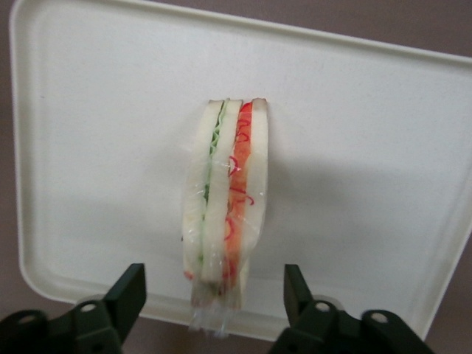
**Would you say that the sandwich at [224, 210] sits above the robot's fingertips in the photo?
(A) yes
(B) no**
(A) yes

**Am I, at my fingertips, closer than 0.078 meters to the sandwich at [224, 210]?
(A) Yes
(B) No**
(A) Yes

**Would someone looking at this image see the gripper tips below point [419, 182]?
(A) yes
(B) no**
(A) yes

